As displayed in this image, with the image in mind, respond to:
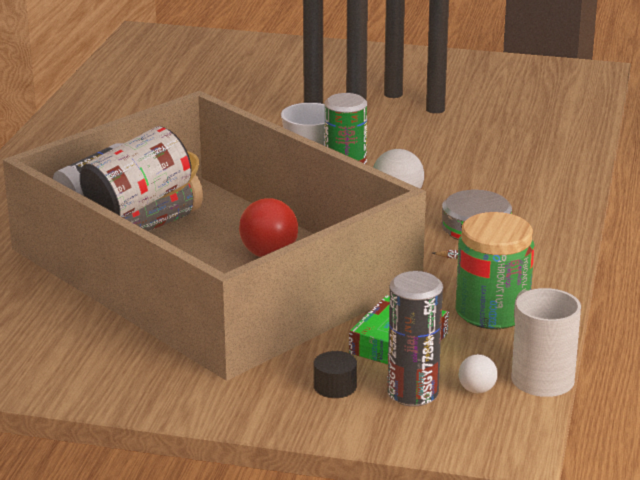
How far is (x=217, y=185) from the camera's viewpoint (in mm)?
2099

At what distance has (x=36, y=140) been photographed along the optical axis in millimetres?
2232

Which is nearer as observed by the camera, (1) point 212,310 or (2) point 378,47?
(1) point 212,310

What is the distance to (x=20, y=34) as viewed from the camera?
331.1cm

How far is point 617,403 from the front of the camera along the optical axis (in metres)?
2.742

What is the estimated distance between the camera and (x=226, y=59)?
2.494m

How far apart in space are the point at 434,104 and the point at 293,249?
0.663m

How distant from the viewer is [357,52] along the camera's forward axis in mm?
2136

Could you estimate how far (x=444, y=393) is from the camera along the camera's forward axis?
167.7 centimetres

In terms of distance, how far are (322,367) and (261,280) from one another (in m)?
0.111

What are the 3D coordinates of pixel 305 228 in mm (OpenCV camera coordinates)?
(-18, -14, 1991)

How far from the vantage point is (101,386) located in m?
1.690

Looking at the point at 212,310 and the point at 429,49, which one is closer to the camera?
the point at 212,310

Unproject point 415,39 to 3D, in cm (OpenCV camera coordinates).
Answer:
(25.1, -52.6, 423.9)

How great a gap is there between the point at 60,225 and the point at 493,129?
2.275 ft

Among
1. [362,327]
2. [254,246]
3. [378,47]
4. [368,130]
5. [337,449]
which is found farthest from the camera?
[378,47]

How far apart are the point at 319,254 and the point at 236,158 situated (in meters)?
0.354

